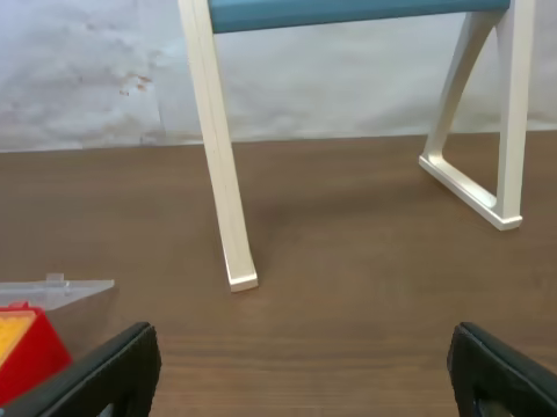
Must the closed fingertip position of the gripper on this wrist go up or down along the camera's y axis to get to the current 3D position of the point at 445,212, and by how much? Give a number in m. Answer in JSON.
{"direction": "up", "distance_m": 0.027}

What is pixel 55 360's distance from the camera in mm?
278

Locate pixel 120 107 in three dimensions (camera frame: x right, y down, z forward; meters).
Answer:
(-0.248, -0.160, 0.616)

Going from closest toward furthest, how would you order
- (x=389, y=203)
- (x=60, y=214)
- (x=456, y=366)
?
(x=456, y=366)
(x=389, y=203)
(x=60, y=214)

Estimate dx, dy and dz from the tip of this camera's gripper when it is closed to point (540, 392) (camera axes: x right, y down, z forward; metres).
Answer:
(0.037, -0.001, -0.039)

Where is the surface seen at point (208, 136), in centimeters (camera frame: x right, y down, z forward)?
(-5.5, -5.7, 30.6)

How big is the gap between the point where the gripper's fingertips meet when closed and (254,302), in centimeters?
24.4

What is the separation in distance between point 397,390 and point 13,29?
679mm

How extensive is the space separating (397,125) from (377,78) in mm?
83

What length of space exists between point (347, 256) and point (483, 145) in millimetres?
329

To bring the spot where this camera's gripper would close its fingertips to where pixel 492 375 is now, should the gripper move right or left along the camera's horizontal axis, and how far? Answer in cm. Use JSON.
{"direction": "right", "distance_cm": 3.5}

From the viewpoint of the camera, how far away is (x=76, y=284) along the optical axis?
37.4 cm

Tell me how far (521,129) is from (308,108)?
320 millimetres

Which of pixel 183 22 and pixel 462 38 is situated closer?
pixel 183 22

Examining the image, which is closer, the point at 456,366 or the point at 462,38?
the point at 456,366

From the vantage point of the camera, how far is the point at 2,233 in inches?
18.09

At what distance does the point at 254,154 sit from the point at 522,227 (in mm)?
370

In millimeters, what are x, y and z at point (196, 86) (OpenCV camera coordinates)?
(-61, -92, 291)

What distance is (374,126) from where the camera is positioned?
0.604 m

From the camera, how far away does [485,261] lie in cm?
35.2

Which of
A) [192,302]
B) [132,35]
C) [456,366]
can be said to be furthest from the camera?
[132,35]

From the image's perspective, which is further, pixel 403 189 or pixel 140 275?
pixel 403 189

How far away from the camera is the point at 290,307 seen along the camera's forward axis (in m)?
0.329

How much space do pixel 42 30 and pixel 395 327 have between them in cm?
62.0

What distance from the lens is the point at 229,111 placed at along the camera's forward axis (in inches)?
23.97

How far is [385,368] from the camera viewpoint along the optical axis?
0.890ft

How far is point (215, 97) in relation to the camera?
297 mm
